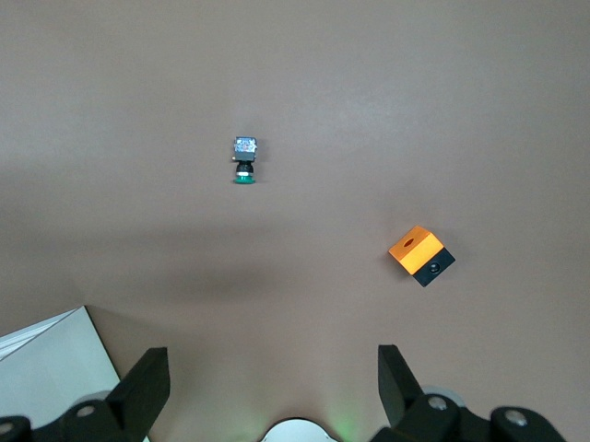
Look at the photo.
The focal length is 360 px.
> The green-capped push-button seen at (245, 158) from pixel (430, 145), distance?
0.329 meters
> Could you estimate how far pixel (430, 145) is from the camera?
0.637 meters
> Need depth of the green-capped push-button seen at (245, 158) from the camera.
0.616 meters
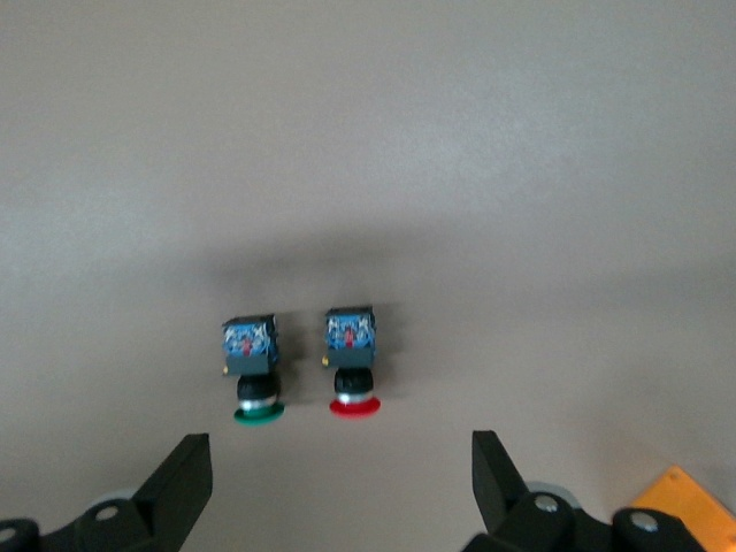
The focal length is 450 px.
> The red button seen at (352, 372) from the orange block seen at (691, 497), distance?
0.259 meters
> Could you estimate how far pixel (285, 390) is from the camera?
0.361 meters
> Need depth of the red button seen at (352, 372) from the camera.
0.328 meters
